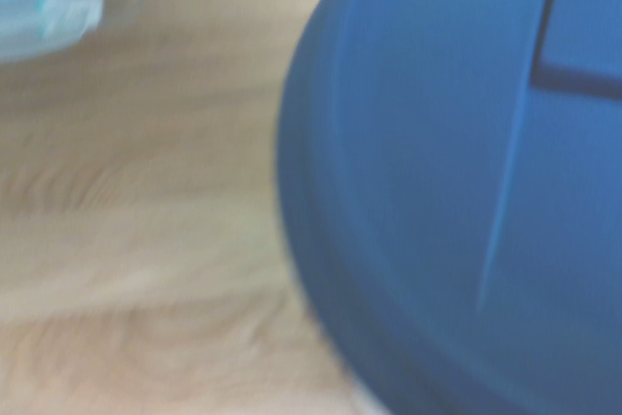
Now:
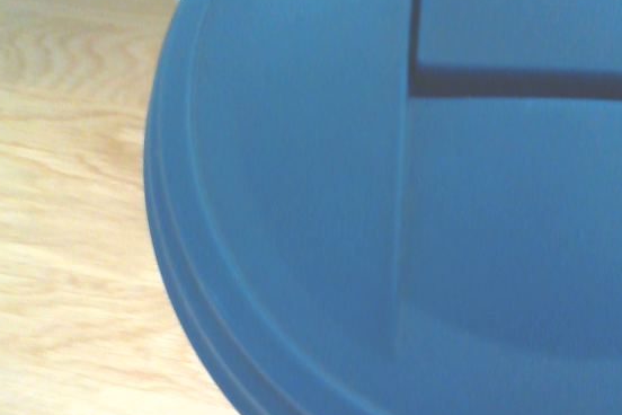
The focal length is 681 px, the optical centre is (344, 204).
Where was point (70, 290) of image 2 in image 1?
out of view
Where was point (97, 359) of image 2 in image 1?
out of view
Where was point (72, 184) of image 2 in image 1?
out of view
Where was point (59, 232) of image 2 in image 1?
out of view
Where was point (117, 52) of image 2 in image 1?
out of view
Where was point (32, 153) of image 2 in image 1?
out of view
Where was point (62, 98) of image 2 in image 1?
out of view
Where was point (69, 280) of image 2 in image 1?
out of view
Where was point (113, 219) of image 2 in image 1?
out of view
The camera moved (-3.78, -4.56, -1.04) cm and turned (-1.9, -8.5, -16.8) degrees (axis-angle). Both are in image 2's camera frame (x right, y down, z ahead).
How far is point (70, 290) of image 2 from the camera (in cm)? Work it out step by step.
Same point in image 1: out of view, so can't triangulate
Depth by eye ≈ 35.7 cm
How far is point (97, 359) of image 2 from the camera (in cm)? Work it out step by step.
Same point in image 1: out of view, so can't triangulate
Depth by eye ≈ 34.4 cm
